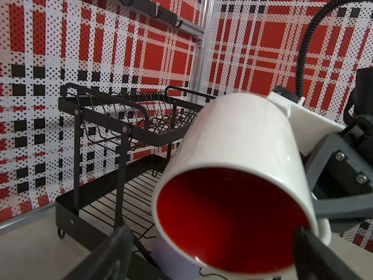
(1) Would the hand remain short of the rack seen at [98, 118] following a 25 cm forward move along its axis? Return a boolean.
Solution: false
(2) Where does the rack seen at [98, 118] sit laterally compared with the fingertips? Reply in plain English.
Solution: Relative to the jaws, the side-to-side position of the rack seen at [98, 118] is 16.7 cm left.
